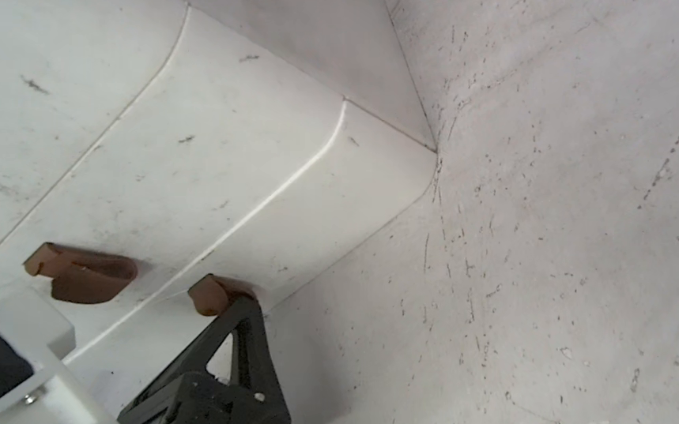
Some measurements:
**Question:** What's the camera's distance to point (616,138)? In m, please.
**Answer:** 0.236

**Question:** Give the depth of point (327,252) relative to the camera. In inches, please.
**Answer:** 13.2

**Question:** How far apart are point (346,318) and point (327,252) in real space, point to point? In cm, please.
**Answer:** 3.9

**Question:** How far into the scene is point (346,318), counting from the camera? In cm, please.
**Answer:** 33.4

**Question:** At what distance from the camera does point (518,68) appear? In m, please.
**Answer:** 0.287

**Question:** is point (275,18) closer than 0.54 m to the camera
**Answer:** yes

